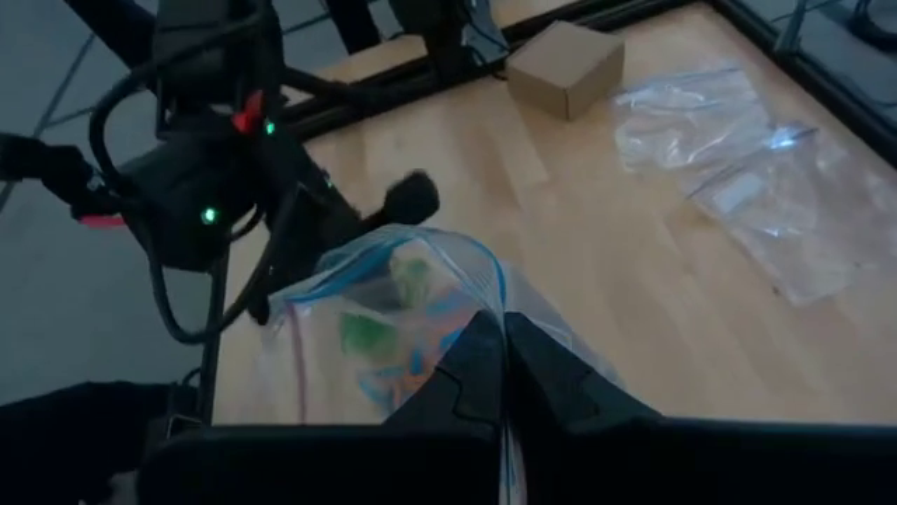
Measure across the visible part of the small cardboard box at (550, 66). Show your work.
True size ≈ 13.8 cm
Opposite edges: (511, 56), (616, 84)
Size in the image = √((616 - 511)² + (84 - 56)²) = 109 px
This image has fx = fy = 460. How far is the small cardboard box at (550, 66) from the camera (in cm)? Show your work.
Distance = focal length × true size / size in the image = 460 × 13.8 / 109 = 58.2 cm
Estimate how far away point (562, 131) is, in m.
0.560
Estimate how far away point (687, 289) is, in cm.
41.3
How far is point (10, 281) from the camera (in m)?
1.813
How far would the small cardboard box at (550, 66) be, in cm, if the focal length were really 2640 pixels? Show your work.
Distance = focal length × true size / size in the image = 2640 × 13.8 / 109 = 334.2 cm
